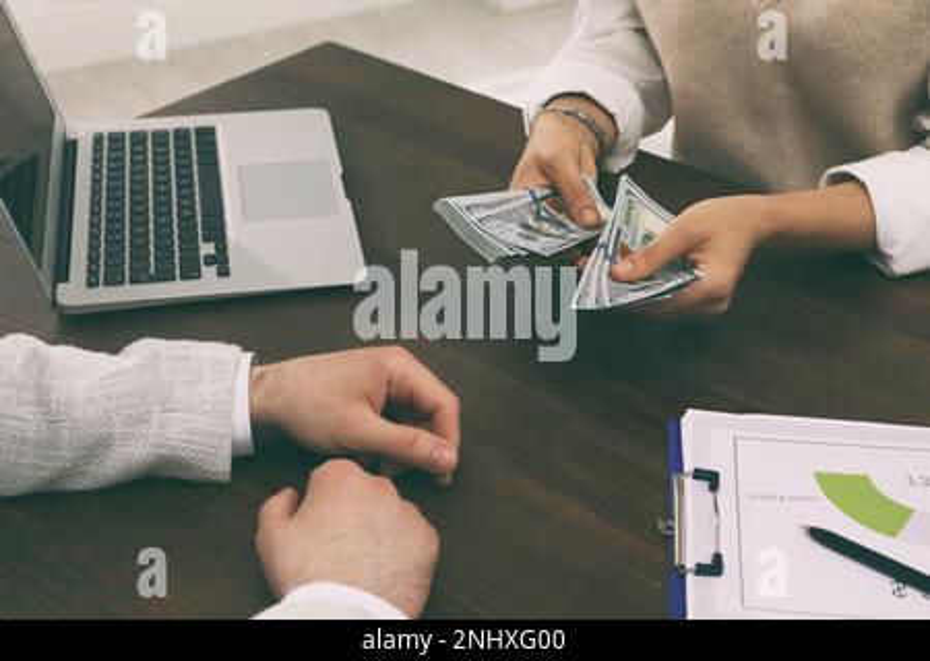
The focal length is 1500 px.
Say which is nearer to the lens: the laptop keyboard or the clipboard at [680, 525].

clipboard

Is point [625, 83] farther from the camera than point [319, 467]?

yes

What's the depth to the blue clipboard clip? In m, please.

1.59

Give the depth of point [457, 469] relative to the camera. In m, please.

1.66

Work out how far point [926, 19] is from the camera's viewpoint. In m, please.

2.00

